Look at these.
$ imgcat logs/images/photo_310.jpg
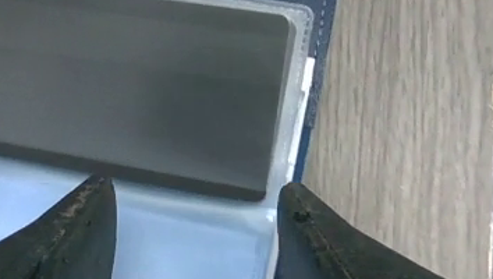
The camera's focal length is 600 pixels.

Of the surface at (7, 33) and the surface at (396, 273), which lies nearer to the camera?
surface at (396, 273)
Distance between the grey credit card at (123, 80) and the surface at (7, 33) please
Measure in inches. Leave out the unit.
1.3
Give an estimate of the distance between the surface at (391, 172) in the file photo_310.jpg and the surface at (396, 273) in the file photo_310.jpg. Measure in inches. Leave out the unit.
3.6
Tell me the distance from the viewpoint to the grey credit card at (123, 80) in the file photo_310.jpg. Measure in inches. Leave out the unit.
6.4
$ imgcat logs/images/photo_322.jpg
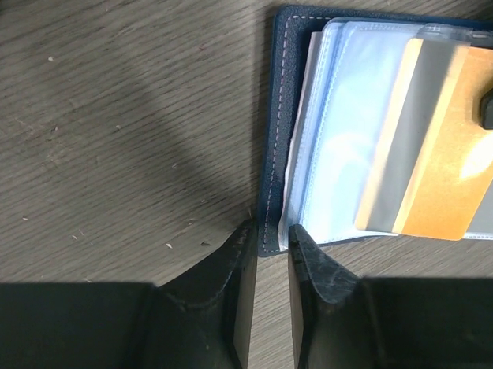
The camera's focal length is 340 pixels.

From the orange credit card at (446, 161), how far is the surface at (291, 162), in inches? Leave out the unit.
2.6
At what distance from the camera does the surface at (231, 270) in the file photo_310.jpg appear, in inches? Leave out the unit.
6.9
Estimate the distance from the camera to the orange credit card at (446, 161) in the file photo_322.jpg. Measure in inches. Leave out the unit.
5.3
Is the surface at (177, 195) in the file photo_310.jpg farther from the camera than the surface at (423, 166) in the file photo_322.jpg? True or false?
True.
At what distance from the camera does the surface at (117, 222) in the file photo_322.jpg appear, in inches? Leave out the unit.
5.3
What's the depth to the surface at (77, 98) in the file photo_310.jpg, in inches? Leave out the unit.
6.5
